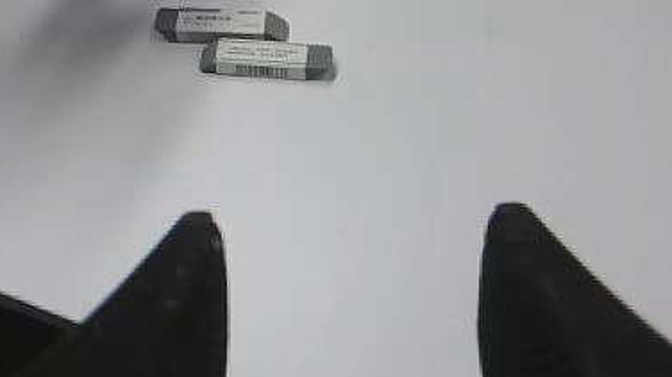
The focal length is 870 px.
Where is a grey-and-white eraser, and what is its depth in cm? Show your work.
Position in the image: (242, 58)
Opposite edges: (203, 56), (333, 64)
Apparent span = sqrt((333 - 203)^2 + (64 - 56)^2) = 130 px
Physical span: about 6.3 cm
Distance from the camera = focal length * physical span / apparent span = 870 * 6.3 / 130 = 42.2 cm
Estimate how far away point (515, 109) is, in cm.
41.1
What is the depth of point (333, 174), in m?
0.39
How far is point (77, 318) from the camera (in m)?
0.35
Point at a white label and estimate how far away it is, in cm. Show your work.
Position in the image: (229, 22)
Opposite edges: (177, 21), (265, 24)
Apparent span = sqrt((265 - 177)^2 + (24 - 21)^2) = 88 px
Physical span: about 4.3 cm
Distance from the camera = focal length * physical span / apparent span = 870 * 4.3 / 88 = 42.5 cm
